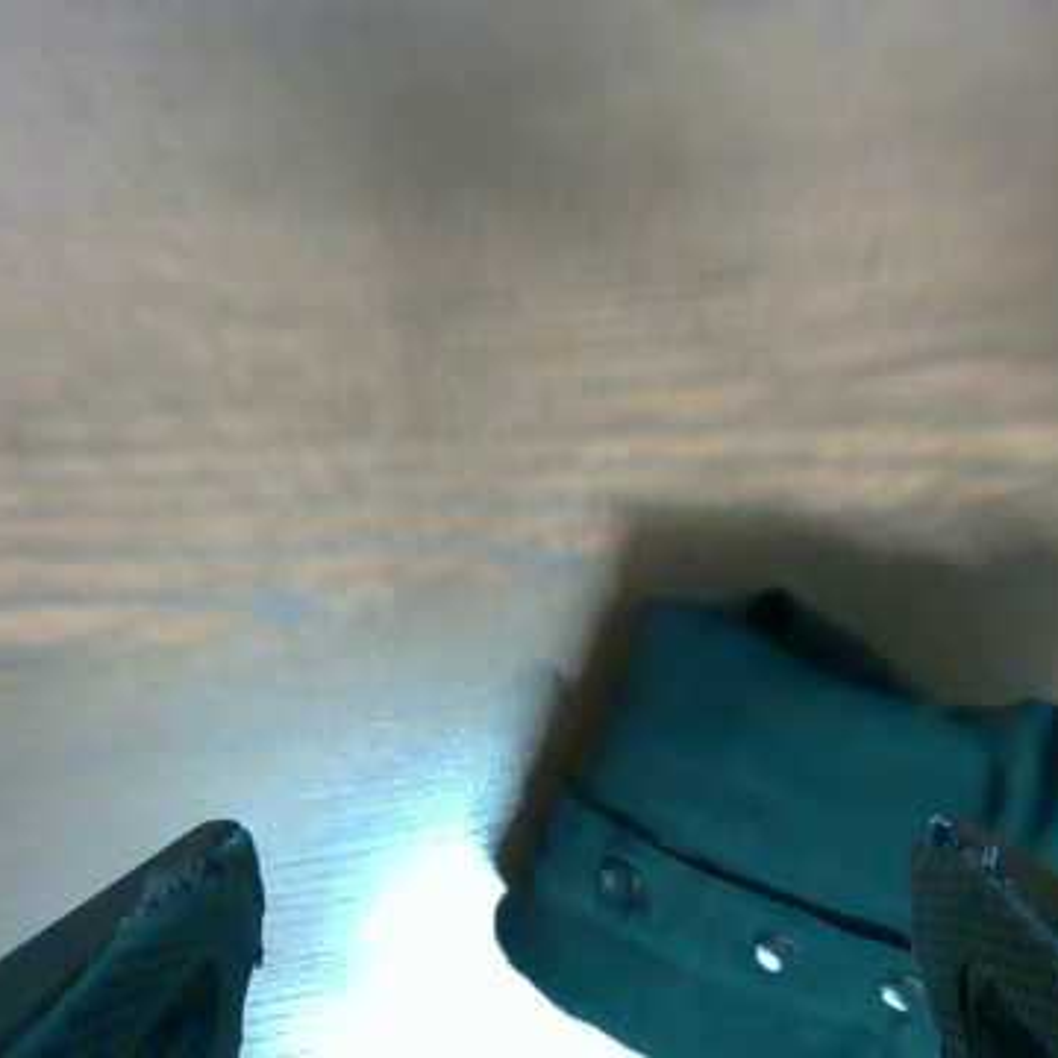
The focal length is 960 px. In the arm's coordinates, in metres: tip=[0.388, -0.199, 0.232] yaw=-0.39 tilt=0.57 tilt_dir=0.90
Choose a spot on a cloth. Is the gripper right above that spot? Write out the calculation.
Cloth: pixel (703, 915)
Going straight down, the gripper lands at: (462, 685)
Error right in the image ≈ 0.064 m
Error up in the image ≈ -0.058 m
Image right, in the arm's axes = (cos(yaw), sin(yaw)) = (cos(-0.39), sin(-0.39)) = (0.925, -0.380)
Image up, in the arm's axes = (-sin(yaw), cos(yaw)) = (0.380, 0.925)
Move = error right * image right + error up * image up = 0.064 * (0.925, -0.380) + (-0.058) * (0.380, 0.925) = (0.037, -0.078) m
New position = tip + move = (0.388, -0.199) + (0.037, -0.078) = (0.425, -0.277) m
Length of the move = sqrt(0.037^2 + (-0.078)^2) = 0.086 m
Lined up (within 0.02 m)? 0.086 >= 0.02, so no
